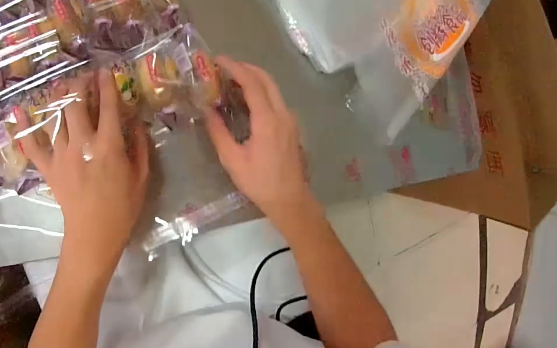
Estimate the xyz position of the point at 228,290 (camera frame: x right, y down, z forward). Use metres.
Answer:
(-0.059, 0.147, 0.436)

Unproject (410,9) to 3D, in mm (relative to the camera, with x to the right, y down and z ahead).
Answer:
(206, -231, 455)

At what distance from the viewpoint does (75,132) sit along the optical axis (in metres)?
0.264

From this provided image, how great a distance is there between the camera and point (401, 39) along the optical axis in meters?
0.446

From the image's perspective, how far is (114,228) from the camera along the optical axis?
0.275 metres

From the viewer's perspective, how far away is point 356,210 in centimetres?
124.0

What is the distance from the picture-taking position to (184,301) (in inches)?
16.49

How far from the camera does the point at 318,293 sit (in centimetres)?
35.4

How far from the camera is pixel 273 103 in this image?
0.324m

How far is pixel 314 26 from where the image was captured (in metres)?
0.405

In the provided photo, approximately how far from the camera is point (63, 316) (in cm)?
25.8

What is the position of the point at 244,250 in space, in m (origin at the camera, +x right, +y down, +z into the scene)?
(-0.044, 0.100, 0.467)
